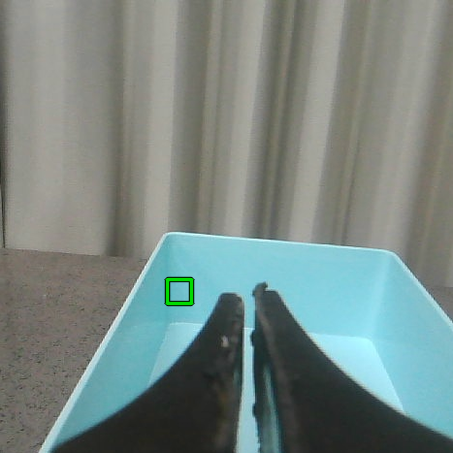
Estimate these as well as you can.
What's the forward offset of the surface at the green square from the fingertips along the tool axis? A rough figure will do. 35 centimeters
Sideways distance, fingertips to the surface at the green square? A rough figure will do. Left: 7 centimeters
